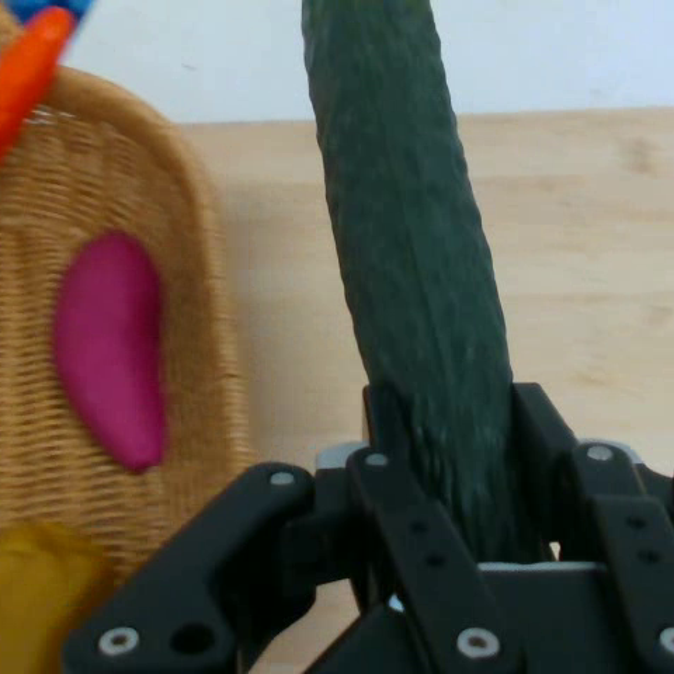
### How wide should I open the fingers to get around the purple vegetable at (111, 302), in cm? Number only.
4.3

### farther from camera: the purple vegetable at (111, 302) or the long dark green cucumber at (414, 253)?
purple vegetable

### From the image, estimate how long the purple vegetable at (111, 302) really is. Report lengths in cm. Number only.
10.3

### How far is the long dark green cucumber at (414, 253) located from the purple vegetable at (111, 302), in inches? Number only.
8.4

